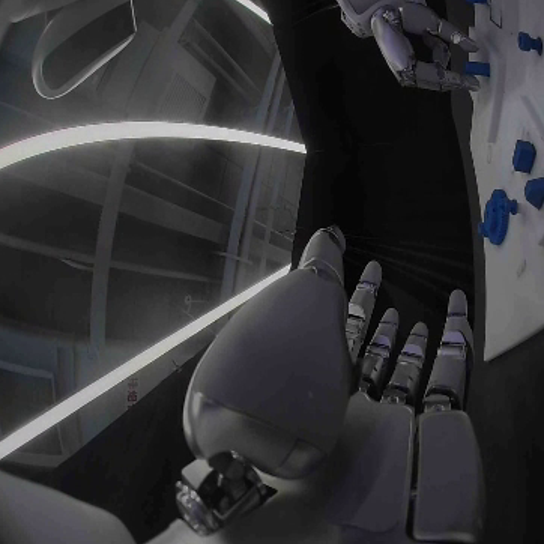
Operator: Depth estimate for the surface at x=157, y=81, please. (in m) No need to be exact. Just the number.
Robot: 1.76
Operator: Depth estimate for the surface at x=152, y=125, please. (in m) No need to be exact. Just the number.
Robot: 1.15
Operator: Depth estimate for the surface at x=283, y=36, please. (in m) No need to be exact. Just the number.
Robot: 1.00
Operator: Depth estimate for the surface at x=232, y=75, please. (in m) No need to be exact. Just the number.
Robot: 2.23
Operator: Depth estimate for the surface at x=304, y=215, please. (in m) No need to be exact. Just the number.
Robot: 1.65
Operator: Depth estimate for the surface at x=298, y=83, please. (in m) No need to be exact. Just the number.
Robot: 1.22
